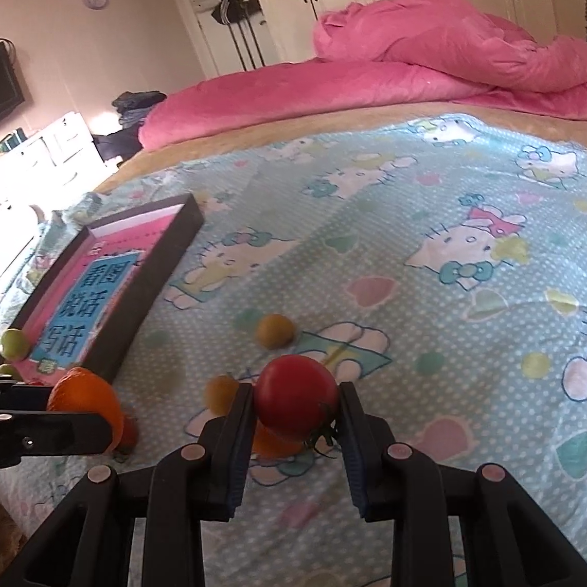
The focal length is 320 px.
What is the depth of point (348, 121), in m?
0.48
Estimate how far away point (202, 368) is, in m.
0.21
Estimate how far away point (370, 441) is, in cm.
8.3
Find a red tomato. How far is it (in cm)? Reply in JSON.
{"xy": [296, 392], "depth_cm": 10.4}
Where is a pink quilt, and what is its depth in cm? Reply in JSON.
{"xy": [408, 67], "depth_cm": 50.8}
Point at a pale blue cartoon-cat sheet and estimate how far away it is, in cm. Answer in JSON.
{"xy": [513, 300], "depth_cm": 17.5}
